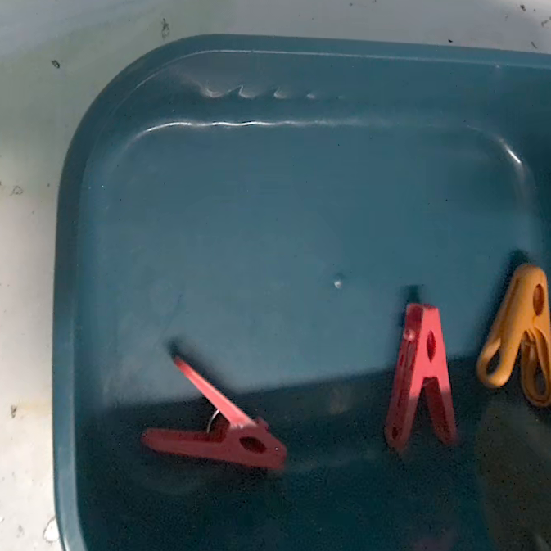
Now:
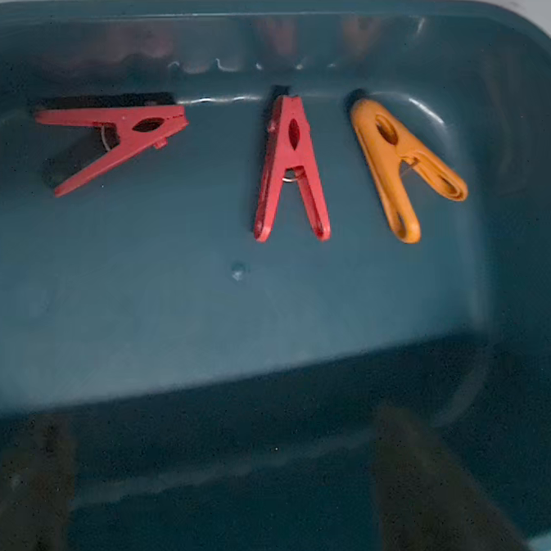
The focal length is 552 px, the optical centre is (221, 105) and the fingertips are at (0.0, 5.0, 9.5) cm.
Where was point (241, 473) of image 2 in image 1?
[337, 465]
